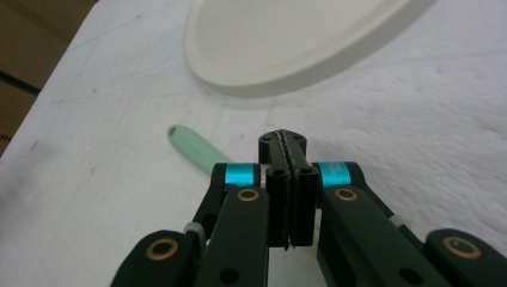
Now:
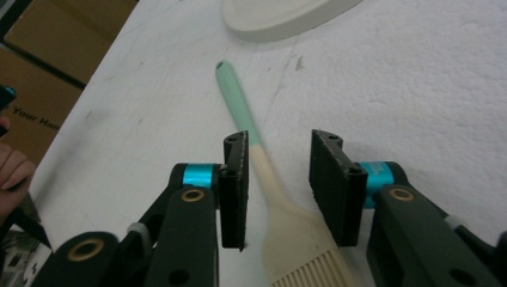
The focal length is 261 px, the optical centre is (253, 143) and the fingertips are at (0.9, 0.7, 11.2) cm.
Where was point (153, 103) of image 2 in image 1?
[107, 149]
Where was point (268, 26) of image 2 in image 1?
[239, 84]
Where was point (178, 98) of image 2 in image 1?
[136, 150]
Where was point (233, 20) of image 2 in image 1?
[198, 65]
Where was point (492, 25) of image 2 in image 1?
out of view
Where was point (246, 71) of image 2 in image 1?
[215, 132]
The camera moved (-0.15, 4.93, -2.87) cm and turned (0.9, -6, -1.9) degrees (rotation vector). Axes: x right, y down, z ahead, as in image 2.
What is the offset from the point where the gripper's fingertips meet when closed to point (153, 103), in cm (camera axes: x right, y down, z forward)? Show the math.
Match in image 1: (107, 149)
Lens distortion: small
With the camera's turn undone = (107, 149) rotated by (-0.9, 6, 1.9) degrees = (141, 149)
Disparity in y = 149 - 103 = 46 px
Pixels from centre = 149 - 143 = 6 px
Depth = (focal length * move down - pixels from centre * move ahead) / disparity = (261 * 4.93 - 6 * (-2.87)) / 46 = (1286.73 - (-17.22)) / 46 = 1303.95 / 46 = 28.3 cm
Right of the camera = (x - centre x) * depth / focal length = (153 - 253) * 28.3 / 261 = -10.8 cm
Down from the camera = (y - centre y) * depth / focal length = (103 - 143) * 28.3 / 261 = -4.3 cm
Offset = (right, down, depth) - fingertips = (-10.8, -4.3, 28.3) - (0.9, 0.7, 11.2) = (-11.7, -5.0, 17.1) cm
If I closed now, would that point be between the fingertips? no
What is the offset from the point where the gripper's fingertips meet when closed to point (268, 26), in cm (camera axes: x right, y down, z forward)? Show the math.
Match in image 1: (239, 84)
Lens distortion: small
With the camera's turn undone = (239, 84) rotated by (-0.9, 6, 1.9) degrees = (268, 88)
Disparity in y = 88 - 26 = 62 px
Pixels from centre = 88 - 143 = -55 px
Depth = (focal length * move down - pixels from centre * move ahead) / disparity = (261 * 4.93 - (-55) * (-2.87)) / 62 = (1286.73 - 157.85) / 62 = 1128.88 / 62 = 18.2 cm
Right of the camera = (x - centre x) * depth / focal length = (268 - 253) * 18.2 / 261 = 1.0 cm
Down from the camera = (y - centre y) * depth / focal length = (26 - 143) * 18.2 / 261 = -8.2 cm
Offset = (right, down, depth) - fingertips = (1.0, -8.2, 18.2) - (0.9, 0.7, 11.2) = (0.1, -8.9, 7.0) cm
If I closed now, would that point be between the fingertips? no
